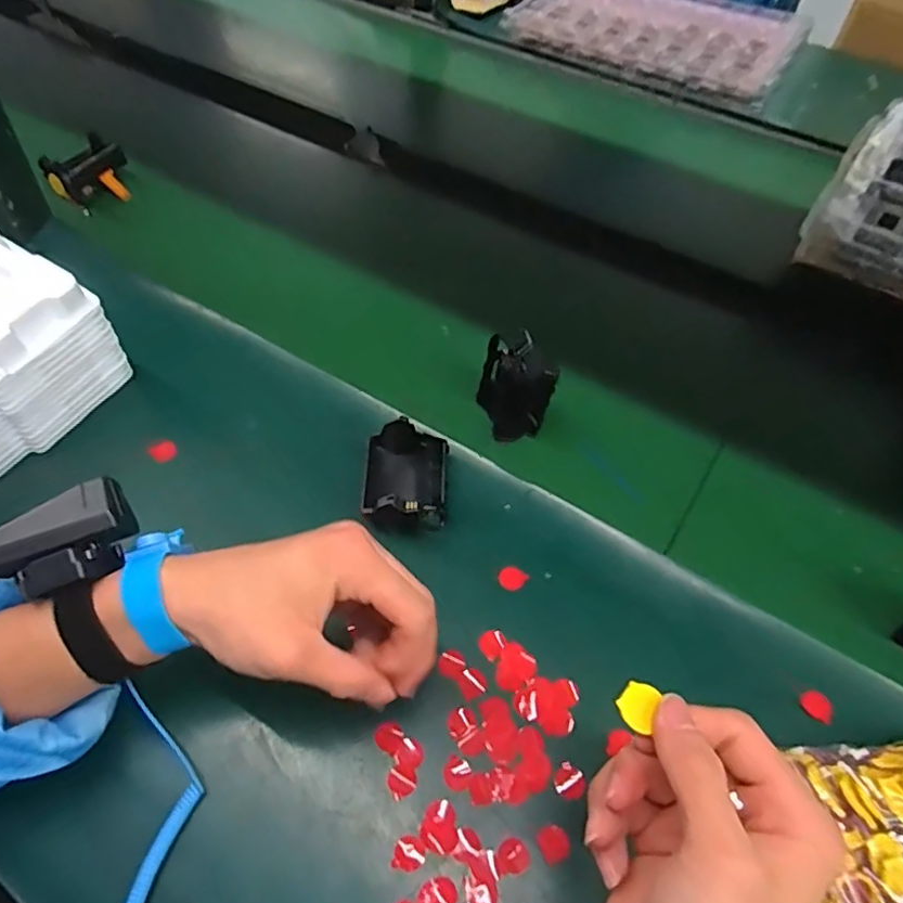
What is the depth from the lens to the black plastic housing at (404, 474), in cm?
42.7
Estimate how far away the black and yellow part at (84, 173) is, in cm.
65.2
